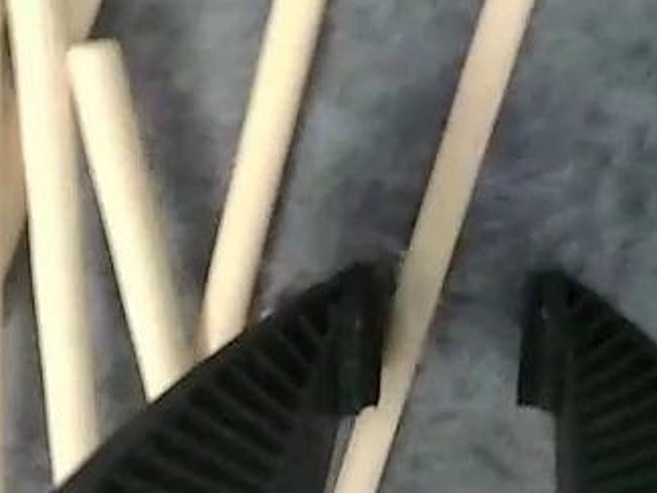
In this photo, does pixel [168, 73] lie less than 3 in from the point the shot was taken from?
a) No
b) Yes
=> a
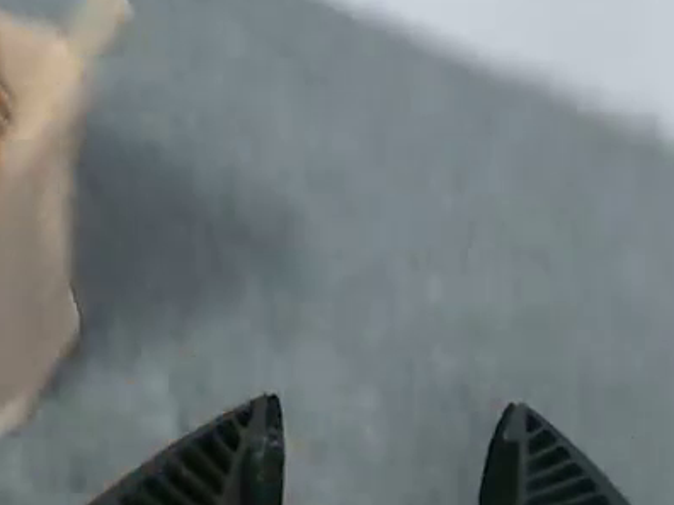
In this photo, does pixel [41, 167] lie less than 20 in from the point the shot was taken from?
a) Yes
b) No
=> a
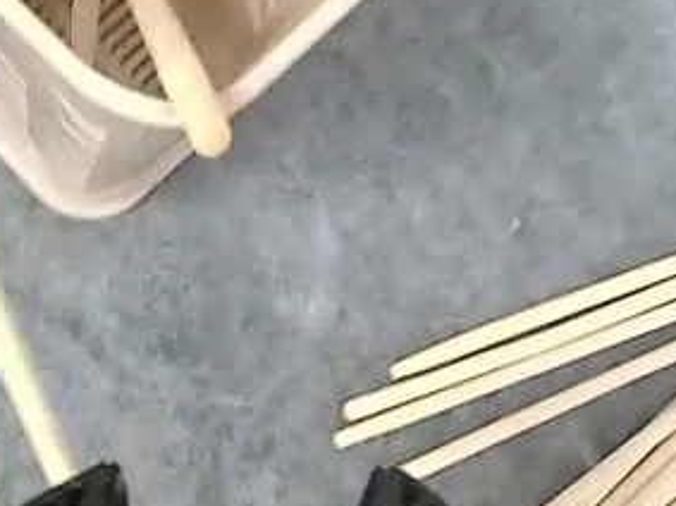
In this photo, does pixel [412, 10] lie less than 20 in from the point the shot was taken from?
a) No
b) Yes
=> b
